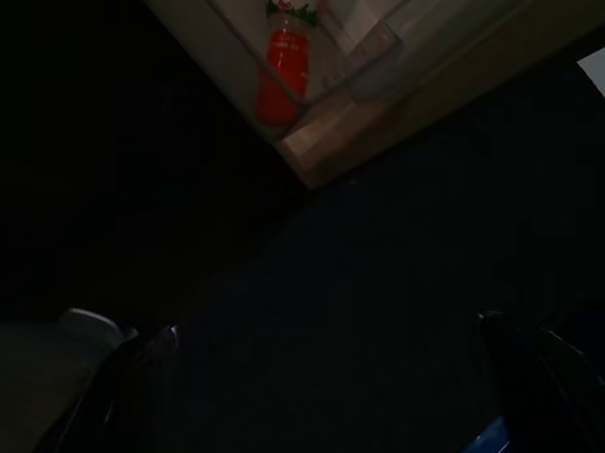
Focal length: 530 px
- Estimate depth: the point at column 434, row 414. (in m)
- approx. 0.718 meters
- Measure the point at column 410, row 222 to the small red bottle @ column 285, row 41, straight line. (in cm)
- approx. 45.0 centimeters
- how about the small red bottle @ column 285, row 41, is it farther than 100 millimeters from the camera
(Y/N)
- Y
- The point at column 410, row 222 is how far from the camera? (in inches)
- approx. 28.5 inches
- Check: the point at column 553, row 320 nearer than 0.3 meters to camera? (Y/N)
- N
